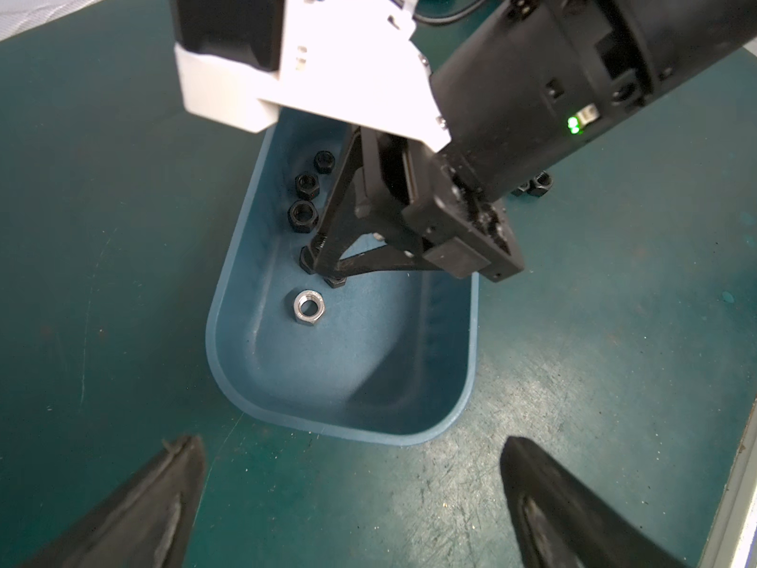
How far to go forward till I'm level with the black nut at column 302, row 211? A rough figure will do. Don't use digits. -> Twenty-one centimetres.
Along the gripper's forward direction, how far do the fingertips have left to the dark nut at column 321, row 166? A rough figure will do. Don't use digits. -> Twenty-four centimetres.
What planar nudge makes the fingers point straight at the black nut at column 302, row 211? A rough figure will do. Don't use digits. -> Left: four centimetres; up: one centimetre.
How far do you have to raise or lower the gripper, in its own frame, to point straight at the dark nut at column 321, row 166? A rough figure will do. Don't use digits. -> Up: four centimetres.
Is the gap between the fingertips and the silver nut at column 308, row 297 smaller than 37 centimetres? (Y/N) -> Y.
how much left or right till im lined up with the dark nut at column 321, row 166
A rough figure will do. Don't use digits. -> Left: three centimetres.
